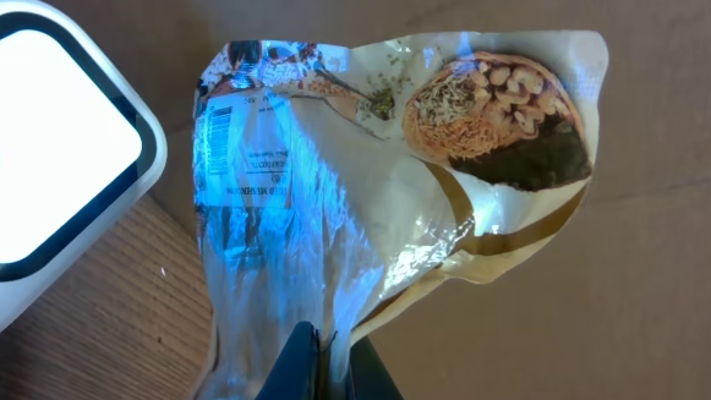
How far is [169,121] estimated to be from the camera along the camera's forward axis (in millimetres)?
240

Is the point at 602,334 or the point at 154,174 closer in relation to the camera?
the point at 154,174

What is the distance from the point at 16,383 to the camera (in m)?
0.178

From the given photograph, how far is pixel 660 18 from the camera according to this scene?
0.176m

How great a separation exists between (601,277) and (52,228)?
1.084ft

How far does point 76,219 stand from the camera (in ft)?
0.498

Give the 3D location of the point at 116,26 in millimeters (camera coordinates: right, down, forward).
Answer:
(-128, -93, 206)

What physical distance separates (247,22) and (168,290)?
0.591 feet

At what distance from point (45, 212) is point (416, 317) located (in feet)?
0.948

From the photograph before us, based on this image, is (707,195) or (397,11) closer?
(397,11)

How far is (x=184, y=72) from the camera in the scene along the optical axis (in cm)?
22.0

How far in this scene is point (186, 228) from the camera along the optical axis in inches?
11.43

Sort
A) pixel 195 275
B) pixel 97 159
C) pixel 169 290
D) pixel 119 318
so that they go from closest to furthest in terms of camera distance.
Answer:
pixel 97 159, pixel 119 318, pixel 169 290, pixel 195 275

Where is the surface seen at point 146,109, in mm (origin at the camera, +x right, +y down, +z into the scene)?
(-95, -41, 177)

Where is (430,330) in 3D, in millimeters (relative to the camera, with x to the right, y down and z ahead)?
(68, 120, 367)

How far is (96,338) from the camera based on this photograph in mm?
215

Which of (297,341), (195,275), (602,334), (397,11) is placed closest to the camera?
(297,341)

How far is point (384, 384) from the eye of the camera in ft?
0.213

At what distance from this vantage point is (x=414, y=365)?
0.413m

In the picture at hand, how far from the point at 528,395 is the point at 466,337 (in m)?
0.132

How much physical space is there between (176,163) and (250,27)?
111 mm

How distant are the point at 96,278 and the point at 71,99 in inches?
4.57

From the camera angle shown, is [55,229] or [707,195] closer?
[55,229]
